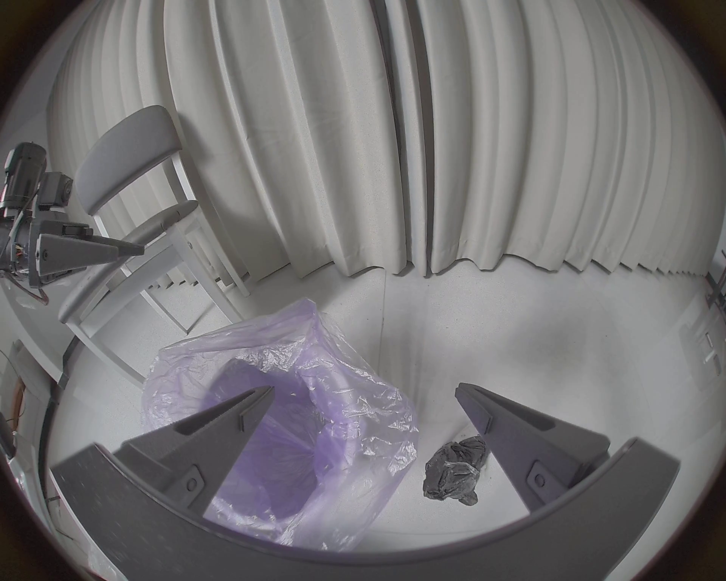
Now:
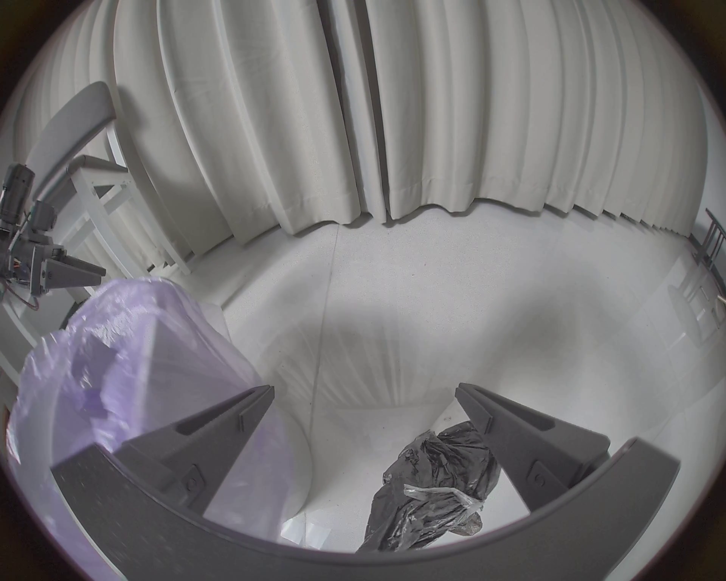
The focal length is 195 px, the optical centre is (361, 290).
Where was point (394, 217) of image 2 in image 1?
[433, 271]
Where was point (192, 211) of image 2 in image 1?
[255, 241]
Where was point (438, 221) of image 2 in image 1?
[469, 273]
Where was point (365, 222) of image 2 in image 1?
[409, 271]
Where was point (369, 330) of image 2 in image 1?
[414, 369]
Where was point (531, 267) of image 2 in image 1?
[540, 324]
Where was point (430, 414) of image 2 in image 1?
[452, 431]
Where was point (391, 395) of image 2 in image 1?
[427, 416]
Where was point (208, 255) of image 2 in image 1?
[265, 279]
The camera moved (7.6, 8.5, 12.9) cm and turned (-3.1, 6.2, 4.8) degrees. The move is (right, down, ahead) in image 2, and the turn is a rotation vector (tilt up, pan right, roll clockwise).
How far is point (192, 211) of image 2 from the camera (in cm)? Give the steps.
Same point in image 1: (255, 241)
Lens distortion: too large to triangulate
Estimated depth: about 52.3 cm
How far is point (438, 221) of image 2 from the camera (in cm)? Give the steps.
Same point in image 1: (469, 273)
Lens distortion: too large to triangulate
Estimated depth: about 53.3 cm
